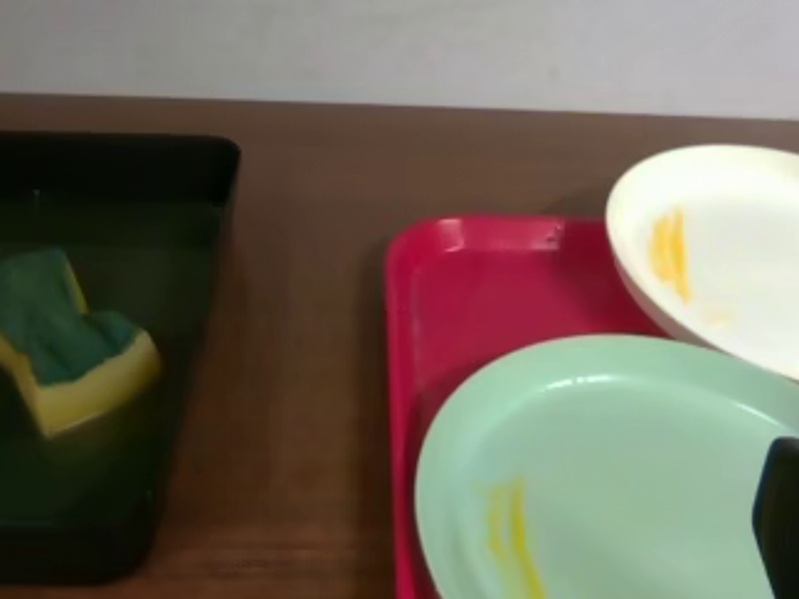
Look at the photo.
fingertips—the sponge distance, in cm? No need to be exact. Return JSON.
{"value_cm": 26}
